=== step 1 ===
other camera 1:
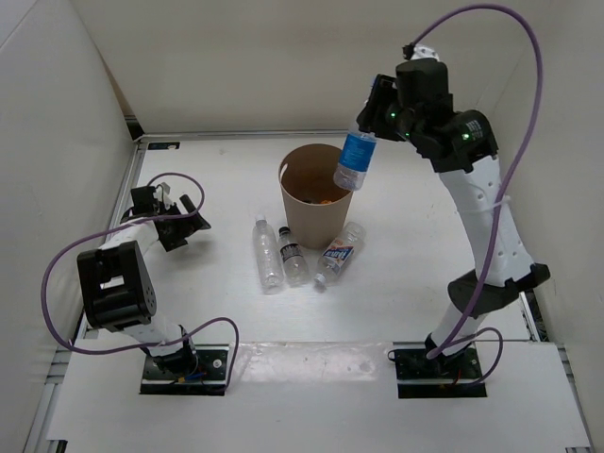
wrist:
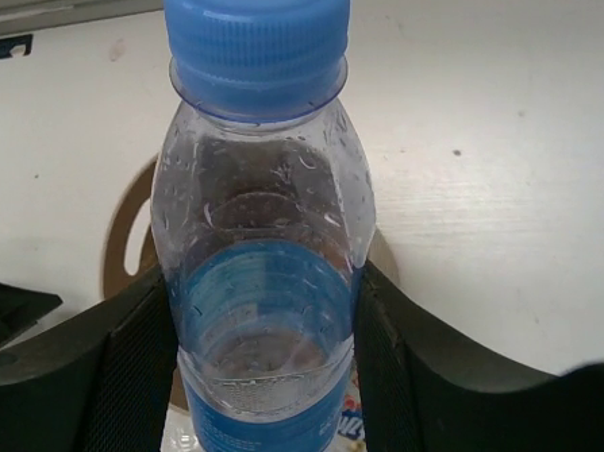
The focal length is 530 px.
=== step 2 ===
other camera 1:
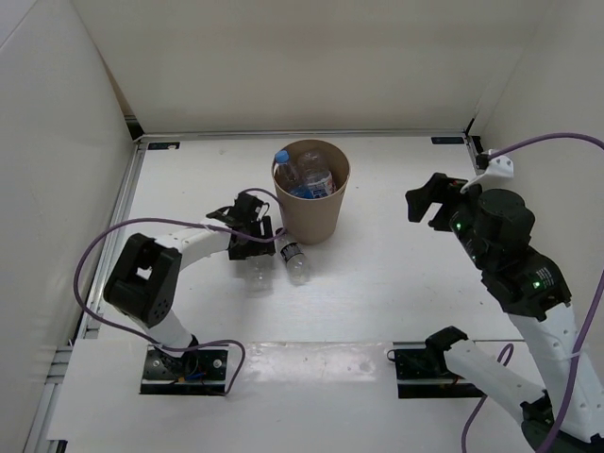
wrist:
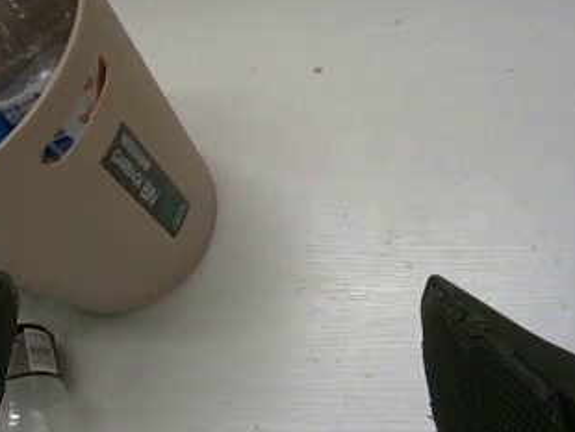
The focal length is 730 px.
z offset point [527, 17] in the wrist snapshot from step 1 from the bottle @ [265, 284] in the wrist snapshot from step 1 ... 0.442 metres
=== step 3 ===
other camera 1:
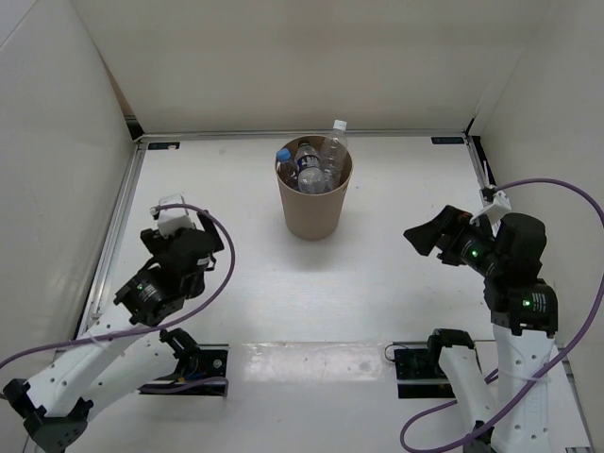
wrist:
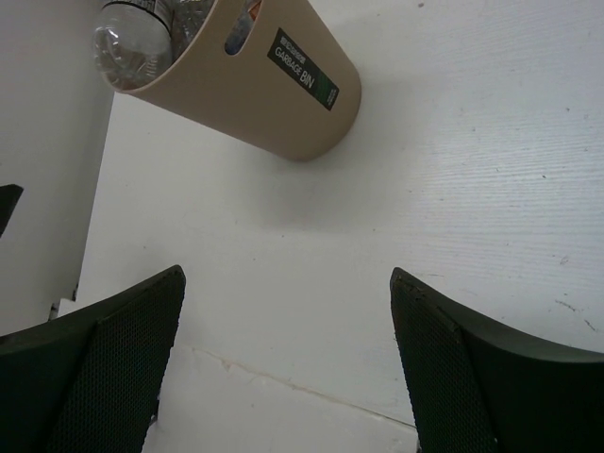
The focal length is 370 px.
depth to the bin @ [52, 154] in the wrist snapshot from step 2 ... 0.351 metres
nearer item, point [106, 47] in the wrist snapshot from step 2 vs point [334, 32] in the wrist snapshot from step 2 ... point [106, 47] in the wrist snapshot from step 2
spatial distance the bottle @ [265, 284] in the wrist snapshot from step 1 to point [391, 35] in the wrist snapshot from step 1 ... 0.546 metres
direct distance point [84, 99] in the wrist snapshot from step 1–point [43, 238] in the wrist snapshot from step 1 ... 0.197 metres
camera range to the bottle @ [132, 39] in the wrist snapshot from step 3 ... 0.290 metres
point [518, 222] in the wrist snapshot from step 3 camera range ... 0.347 metres
